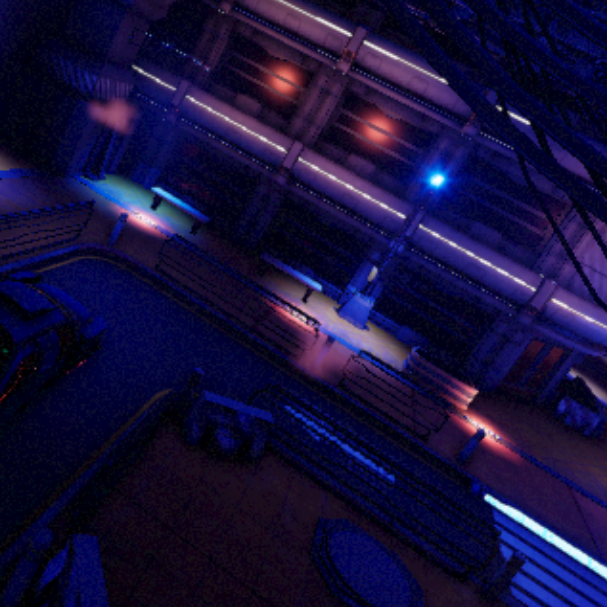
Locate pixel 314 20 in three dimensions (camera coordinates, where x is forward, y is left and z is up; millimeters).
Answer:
(21267, -382, 10268)

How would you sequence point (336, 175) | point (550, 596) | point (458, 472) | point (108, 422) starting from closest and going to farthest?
point (108, 422) < point (550, 596) < point (458, 472) < point (336, 175)

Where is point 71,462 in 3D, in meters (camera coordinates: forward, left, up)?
(9.52, 3.66, -2.44)

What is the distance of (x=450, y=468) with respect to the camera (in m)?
17.1

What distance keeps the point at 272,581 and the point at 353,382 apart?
8.09 metres

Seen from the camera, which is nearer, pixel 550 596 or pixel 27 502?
pixel 27 502

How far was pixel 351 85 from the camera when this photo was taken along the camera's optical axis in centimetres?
2256

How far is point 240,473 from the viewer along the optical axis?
11.5 metres

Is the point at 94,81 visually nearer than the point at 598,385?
Yes

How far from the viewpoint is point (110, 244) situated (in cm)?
1713

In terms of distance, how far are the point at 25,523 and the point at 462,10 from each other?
58.3 feet

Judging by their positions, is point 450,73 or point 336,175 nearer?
point 450,73

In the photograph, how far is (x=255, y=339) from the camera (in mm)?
17118

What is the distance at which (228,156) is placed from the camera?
24.1m

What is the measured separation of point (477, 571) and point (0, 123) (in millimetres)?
19458

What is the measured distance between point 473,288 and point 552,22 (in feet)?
34.9

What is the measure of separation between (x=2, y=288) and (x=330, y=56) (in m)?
16.8

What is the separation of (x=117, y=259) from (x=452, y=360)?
532 inches

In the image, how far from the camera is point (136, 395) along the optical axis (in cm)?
1203

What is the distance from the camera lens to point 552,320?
23.0 metres

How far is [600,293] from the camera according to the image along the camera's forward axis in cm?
2372

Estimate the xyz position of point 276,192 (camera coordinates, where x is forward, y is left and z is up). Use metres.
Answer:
(23.70, 1.14, 4.42)

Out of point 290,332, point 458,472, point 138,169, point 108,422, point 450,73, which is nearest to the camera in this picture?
point 450,73
